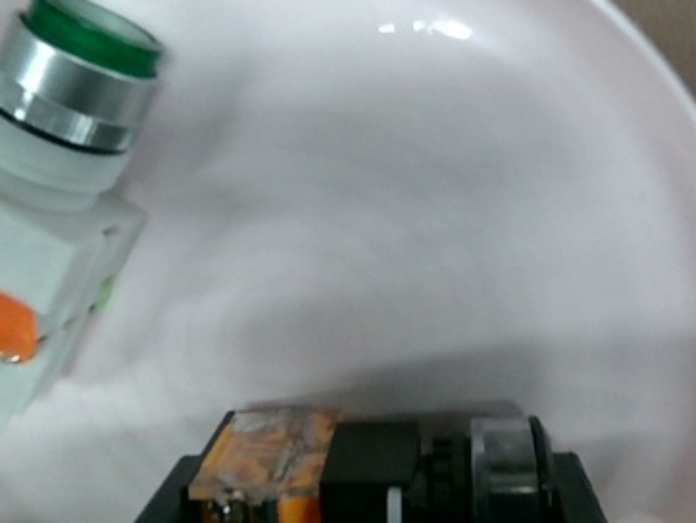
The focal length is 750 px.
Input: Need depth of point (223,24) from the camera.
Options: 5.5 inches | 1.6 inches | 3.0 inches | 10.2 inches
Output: 5.5 inches
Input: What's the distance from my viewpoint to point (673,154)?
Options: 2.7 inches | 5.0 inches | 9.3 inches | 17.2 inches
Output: 5.0 inches
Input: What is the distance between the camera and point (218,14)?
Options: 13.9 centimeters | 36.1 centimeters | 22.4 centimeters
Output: 13.9 centimeters
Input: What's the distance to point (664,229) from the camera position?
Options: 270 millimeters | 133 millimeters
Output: 133 millimeters
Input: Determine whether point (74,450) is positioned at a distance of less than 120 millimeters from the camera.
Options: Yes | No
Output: No
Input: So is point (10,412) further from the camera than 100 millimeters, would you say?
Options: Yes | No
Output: Yes
